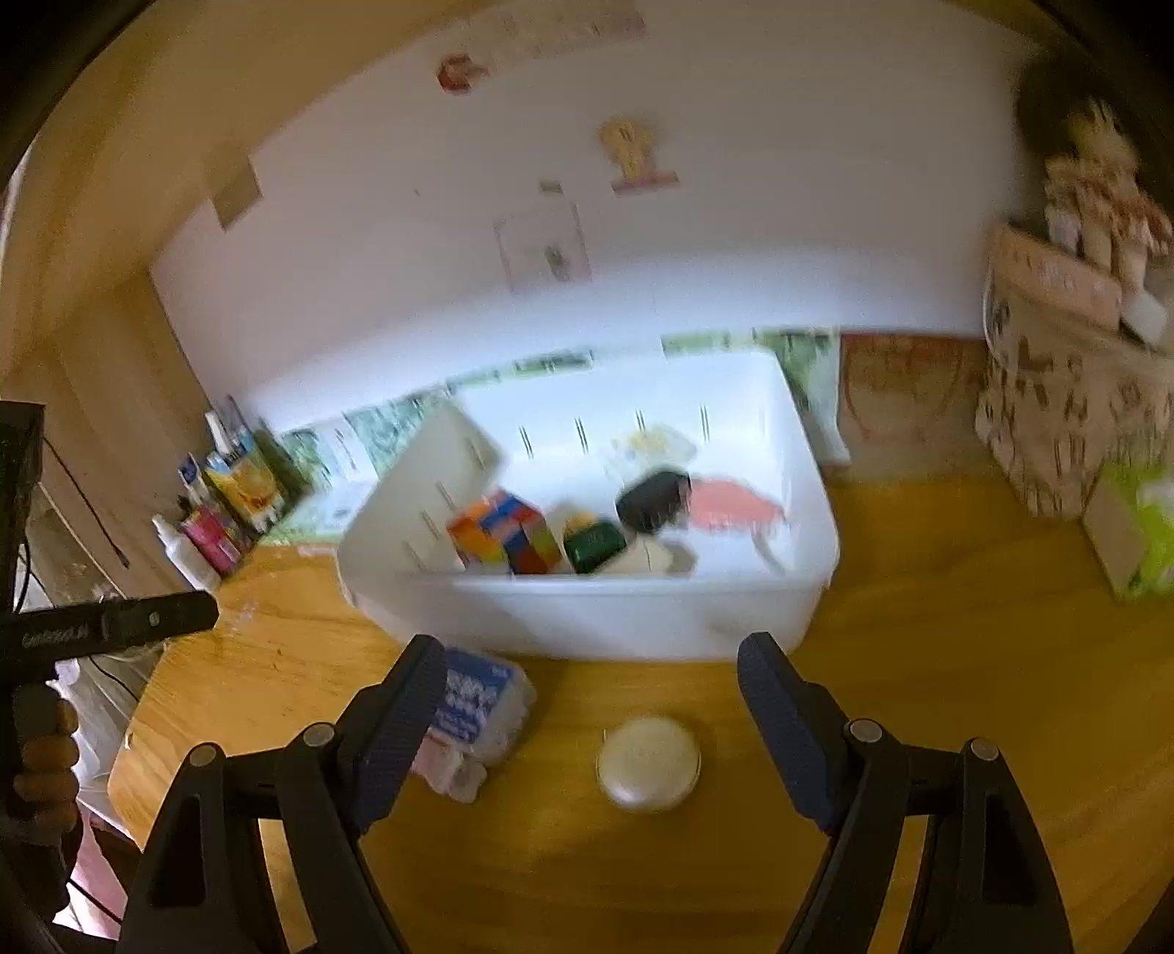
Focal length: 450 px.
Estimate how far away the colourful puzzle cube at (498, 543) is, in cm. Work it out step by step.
Actual span ~ 6.2 cm
Edges: (464, 563), (544, 519)
Span in the image = sqrt((544 - 464)**2 + (563 - 519)**2) = 91 px
Distance = focal length * actual span / span in the image = 450 * 6.2 / 91 = 30.7 cm
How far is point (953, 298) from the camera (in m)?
0.265
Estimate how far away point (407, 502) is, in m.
0.361
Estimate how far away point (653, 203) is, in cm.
28.3
